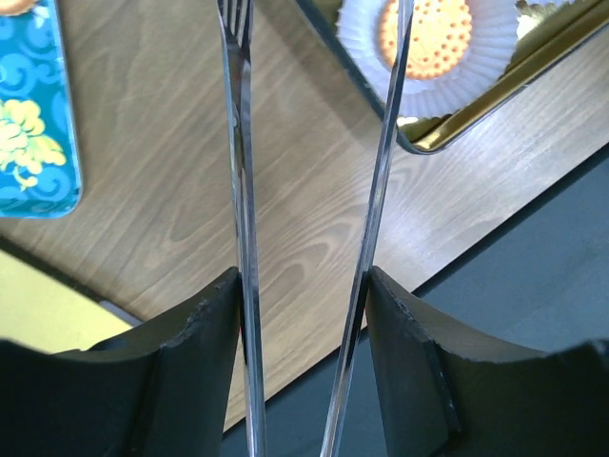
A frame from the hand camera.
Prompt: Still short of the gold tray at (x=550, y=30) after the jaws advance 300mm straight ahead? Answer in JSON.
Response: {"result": false}

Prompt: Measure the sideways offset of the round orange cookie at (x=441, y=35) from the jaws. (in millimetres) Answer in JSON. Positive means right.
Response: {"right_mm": 71}

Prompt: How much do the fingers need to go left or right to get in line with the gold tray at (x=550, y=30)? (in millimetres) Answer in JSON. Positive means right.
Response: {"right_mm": 129}

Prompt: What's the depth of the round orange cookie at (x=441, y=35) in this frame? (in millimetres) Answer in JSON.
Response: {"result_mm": 191}

